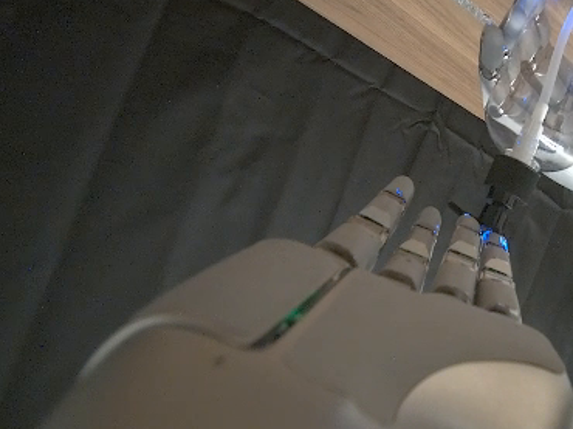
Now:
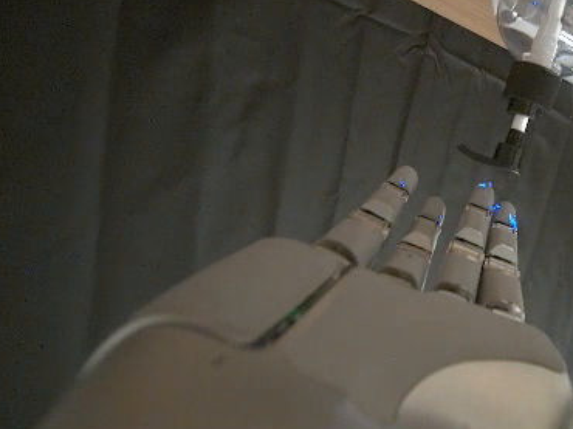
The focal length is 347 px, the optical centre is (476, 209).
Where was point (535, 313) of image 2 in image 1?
hidden
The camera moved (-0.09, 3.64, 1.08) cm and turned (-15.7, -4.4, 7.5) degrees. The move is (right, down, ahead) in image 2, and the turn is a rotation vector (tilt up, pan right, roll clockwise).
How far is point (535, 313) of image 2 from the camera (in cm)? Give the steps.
Same point in image 1: hidden, so can't triangulate
Depth by eye ≈ 90.4 cm
